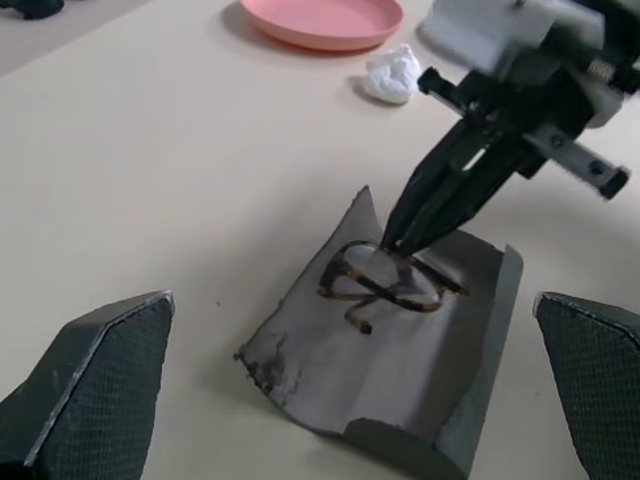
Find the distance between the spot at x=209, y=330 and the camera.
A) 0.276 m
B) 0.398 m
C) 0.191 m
A) 0.276 m
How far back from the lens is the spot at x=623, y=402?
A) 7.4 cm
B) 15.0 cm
A) 7.4 cm
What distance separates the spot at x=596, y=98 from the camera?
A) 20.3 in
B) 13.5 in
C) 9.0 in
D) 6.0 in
C) 9.0 in
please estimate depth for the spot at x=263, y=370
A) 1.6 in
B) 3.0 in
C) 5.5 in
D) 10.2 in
D) 10.2 in
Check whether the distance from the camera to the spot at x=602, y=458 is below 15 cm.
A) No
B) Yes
B) Yes
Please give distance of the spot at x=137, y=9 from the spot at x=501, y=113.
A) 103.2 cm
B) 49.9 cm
B) 49.9 cm
